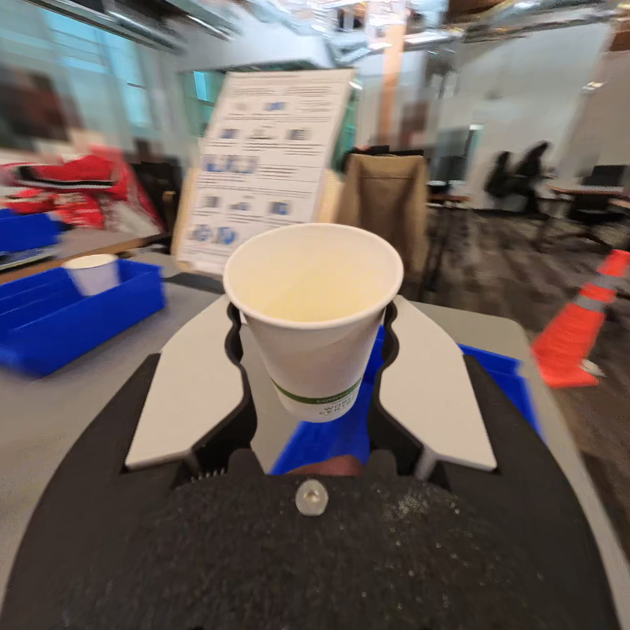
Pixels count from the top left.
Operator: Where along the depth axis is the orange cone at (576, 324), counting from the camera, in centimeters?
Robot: 133.7 cm
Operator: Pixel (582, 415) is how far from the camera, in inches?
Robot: 49.8 in
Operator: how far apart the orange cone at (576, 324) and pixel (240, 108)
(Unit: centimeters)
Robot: 174.0 cm
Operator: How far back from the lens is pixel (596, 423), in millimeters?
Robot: 1230 mm
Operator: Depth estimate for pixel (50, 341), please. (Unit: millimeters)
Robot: 440 mm
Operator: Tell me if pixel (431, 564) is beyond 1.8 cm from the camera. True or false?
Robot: true
